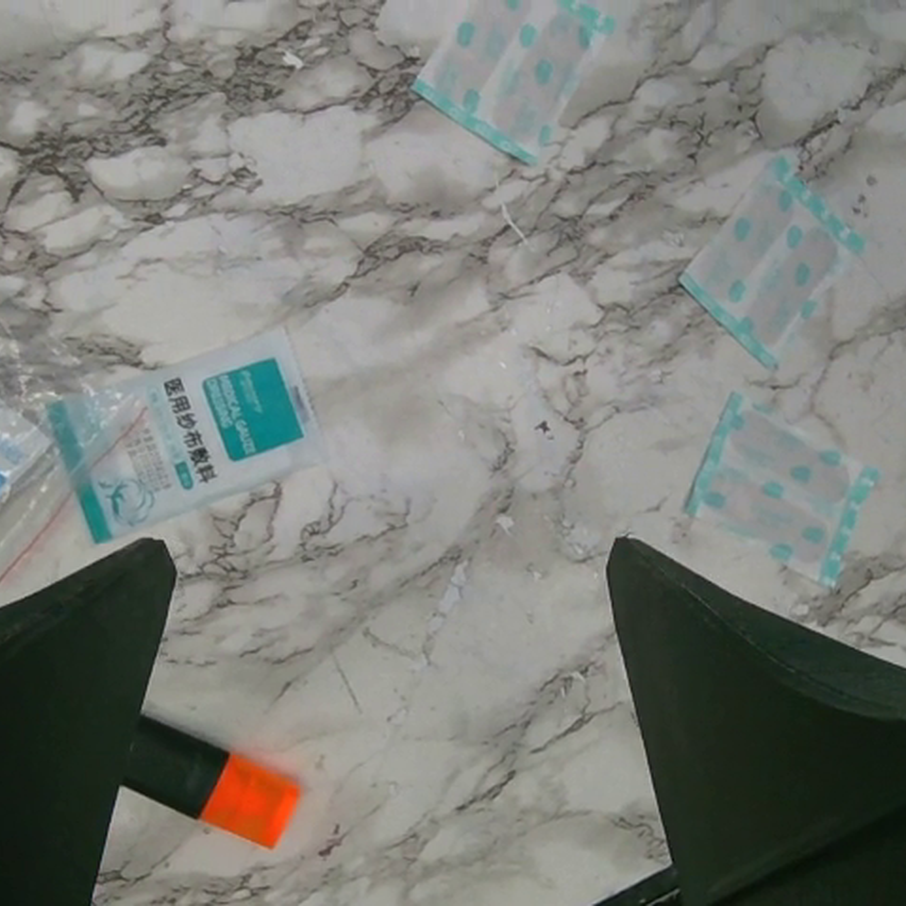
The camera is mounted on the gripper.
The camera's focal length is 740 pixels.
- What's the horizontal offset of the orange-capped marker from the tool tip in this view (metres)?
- About 0.063 metres left, I think.
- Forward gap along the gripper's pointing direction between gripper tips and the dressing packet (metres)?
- About 0.122 metres along the axis.
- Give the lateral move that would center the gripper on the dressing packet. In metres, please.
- 0.084 metres left, roughly.
